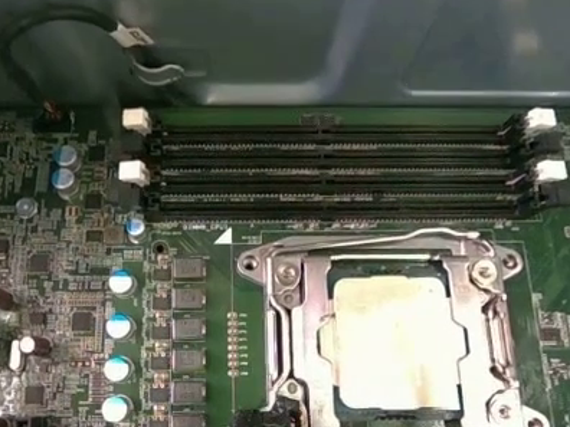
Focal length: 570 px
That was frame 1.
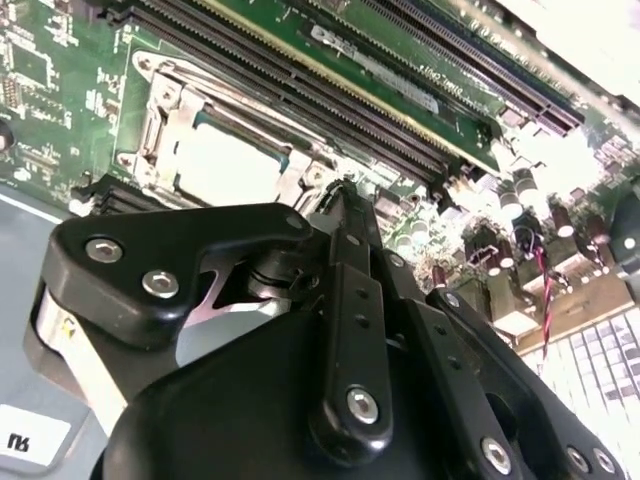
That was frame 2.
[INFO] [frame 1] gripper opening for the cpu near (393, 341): 0.05 m
